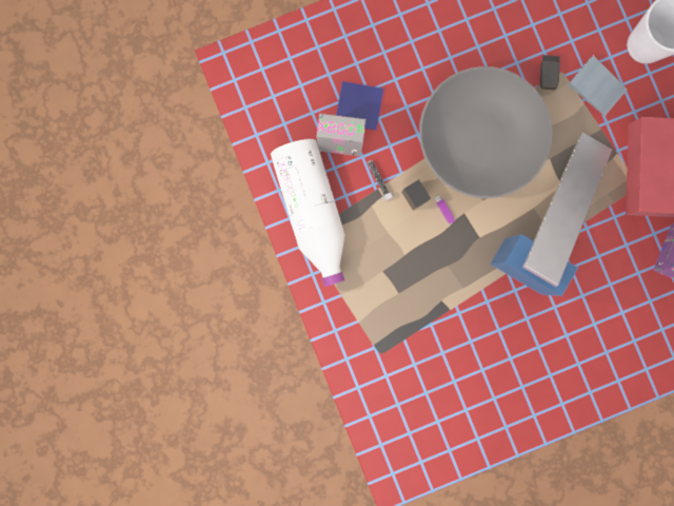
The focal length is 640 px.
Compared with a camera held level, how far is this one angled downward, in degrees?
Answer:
About 87 degrees.
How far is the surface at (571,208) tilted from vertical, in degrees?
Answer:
About 66 degrees.
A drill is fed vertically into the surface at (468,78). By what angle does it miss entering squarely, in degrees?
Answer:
About 55 degrees.
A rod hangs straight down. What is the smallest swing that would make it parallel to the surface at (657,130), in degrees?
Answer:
About 90 degrees.
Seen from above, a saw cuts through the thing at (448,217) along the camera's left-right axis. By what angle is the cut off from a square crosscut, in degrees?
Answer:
About 32 degrees.
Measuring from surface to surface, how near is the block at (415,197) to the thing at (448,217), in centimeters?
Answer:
About 1 centimeter.
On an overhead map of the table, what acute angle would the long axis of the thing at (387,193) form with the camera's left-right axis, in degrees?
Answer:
About 63 degrees.
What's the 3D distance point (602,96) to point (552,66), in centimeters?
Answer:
About 9 centimeters.
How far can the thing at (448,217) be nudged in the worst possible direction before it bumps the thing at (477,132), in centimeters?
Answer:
About 3 centimeters.
